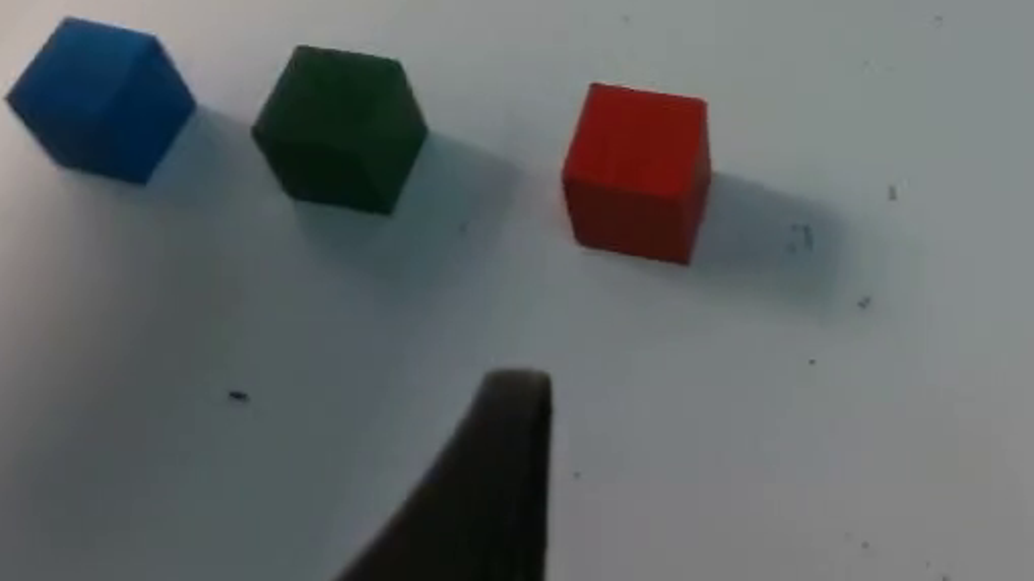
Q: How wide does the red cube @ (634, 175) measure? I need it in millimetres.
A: Approx. 60 millimetres.
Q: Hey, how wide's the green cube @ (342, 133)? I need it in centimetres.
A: Approx. 7.2 centimetres.
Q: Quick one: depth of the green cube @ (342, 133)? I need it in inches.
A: Approx. 20.0 inches.
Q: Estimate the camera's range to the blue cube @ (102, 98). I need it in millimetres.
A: Approx. 533 millimetres.
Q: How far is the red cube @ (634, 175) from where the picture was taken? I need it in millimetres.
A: Approx. 479 millimetres.
